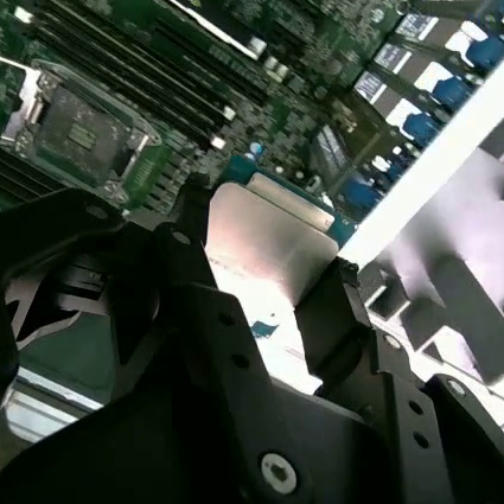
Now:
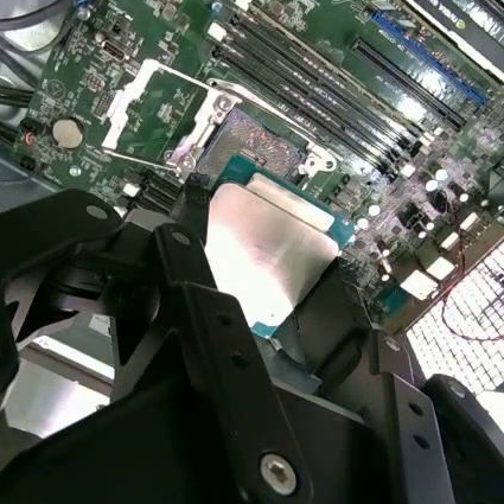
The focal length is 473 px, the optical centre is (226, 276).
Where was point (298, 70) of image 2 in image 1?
[111, 51]
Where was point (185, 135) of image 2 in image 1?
[14, 112]
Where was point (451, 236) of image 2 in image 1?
hidden
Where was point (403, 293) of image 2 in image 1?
hidden
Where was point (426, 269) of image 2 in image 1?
hidden
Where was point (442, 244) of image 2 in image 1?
hidden
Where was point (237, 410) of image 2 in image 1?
on the gripper
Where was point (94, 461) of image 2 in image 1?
on the gripper
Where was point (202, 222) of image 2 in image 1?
on the gripper
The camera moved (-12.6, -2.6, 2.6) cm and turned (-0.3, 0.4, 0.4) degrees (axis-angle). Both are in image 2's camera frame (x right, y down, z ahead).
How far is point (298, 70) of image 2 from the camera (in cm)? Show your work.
In image 1: (111, 51)
Lens distortion: small
With the camera's turn undone = (111, 51) rotated by (0.3, -0.4, -0.4) degrees = (106, 48)
Disparity in x = 106 − 298 = -192 px
Pixels from centre = 106 − 226 = -120 px
Depth = (focal length × move right − pixels from centre × move ahead) ÷ disparity = (473 × (-12.6) − (-120) × 2.6) ÷ (-192) = (-5959.8 − (-312)) ÷ (-192) = -5647.8 ÷ (-192) = 29.4 cm
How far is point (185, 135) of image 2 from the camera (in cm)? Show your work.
In image 1: (14, 112)
Lens distortion: small
With the camera's turn undone = (14, 112) rotated by (0.3, -0.4, -0.4) degrees = (8, 110)
Disparity in x = 8 − 185 = -177 px
Pixels from centre = 8 − 226 = -218 px
Depth = (focal length × move right − pixels from centre × move ahead) ÷ disparity = (473 × (-12.6) − (-218) × 2.6) ÷ (-177) = (-5959.8 − (-566.8)) ÷ (-177) = -5393 ÷ (-177) = 30.5 cm
